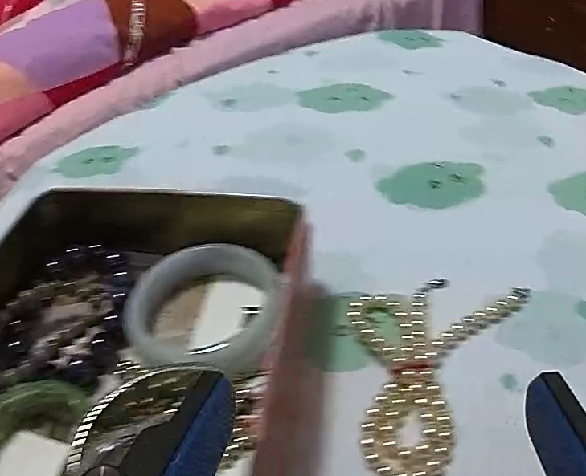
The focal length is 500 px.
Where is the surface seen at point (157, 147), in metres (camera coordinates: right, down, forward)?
(-0.097, -0.064, 0.340)

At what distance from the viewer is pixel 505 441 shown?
165 millimetres

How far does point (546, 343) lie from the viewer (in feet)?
0.639

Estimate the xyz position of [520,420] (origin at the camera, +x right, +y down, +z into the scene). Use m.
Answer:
(0.087, 0.072, 0.170)

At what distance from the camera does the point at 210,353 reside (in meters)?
0.188

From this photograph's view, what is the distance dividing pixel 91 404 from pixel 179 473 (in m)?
0.117

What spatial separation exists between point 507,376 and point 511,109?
0.746ft

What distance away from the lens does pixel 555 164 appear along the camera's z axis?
0.285 meters

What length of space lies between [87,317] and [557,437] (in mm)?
194

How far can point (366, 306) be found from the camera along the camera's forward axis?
22.3cm

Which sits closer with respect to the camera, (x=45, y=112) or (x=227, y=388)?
(x=227, y=388)

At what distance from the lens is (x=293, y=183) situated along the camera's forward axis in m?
0.297

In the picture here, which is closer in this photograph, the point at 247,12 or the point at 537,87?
the point at 537,87

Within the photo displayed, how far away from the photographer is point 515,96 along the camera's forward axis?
34.8cm

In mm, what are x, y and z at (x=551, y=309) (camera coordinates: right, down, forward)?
(120, 34, 208)

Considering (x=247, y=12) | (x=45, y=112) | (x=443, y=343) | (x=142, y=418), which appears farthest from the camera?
(x=247, y=12)

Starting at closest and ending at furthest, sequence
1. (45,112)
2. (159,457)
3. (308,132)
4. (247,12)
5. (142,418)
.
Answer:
(159,457), (142,418), (308,132), (45,112), (247,12)

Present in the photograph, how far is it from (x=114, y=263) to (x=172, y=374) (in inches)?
3.43

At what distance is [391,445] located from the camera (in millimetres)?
170

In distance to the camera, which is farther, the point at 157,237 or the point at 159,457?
the point at 157,237

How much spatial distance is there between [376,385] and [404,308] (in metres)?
0.043

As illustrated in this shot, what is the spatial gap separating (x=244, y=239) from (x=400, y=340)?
0.086 meters

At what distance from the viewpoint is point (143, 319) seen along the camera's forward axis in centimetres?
21.4
